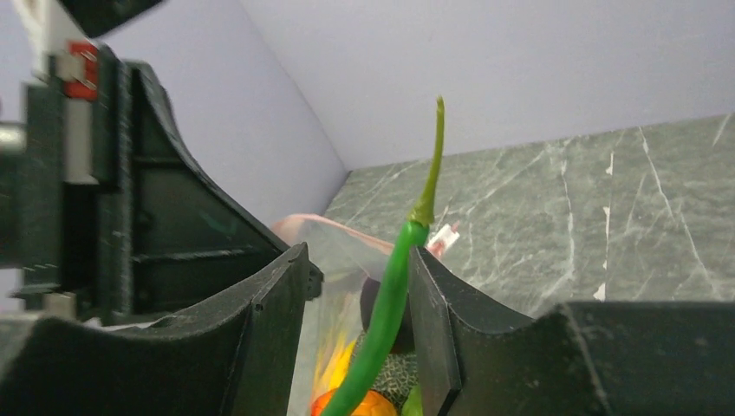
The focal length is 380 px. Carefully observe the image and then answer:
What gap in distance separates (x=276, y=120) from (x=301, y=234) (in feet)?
1.931

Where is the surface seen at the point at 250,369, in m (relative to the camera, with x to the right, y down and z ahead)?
(-0.026, 0.034, 0.079)

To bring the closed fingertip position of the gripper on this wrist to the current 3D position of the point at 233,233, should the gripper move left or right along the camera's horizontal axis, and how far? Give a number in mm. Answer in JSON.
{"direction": "left", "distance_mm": 55}

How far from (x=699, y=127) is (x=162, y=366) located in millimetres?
623

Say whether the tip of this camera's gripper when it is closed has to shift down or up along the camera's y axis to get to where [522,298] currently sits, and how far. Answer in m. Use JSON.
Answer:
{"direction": "down", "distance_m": 0.084}

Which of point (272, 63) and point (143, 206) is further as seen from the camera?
point (272, 63)

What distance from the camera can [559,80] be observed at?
0.536 m

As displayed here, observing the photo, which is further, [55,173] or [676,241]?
[676,241]

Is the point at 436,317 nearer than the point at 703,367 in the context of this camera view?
No

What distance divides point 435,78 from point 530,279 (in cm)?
36.1

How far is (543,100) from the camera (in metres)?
0.567

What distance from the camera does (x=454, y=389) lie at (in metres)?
0.067

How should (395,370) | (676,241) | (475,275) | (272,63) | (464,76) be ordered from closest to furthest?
(395,370), (676,241), (475,275), (464,76), (272,63)

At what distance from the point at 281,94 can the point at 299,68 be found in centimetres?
6.1

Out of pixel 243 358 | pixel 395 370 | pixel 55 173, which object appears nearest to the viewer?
pixel 243 358

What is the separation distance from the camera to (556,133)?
1.942 feet

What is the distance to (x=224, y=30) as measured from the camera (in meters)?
0.645

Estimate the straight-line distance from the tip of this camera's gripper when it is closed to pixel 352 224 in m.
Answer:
0.543

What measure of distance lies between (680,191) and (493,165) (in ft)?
0.835

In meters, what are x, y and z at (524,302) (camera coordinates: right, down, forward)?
(0.165, 0.105, 0.411)

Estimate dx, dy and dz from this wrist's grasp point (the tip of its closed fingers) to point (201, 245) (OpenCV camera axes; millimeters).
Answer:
(-66, -2, 7)

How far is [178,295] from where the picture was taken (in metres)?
0.150

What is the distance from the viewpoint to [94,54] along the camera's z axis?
130 mm

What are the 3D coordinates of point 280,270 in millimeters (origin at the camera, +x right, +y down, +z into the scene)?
(-28, 19, 112)

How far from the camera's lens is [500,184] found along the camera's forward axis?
57.7cm

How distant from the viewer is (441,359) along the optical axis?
0.254 ft

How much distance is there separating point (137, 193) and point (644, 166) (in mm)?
542
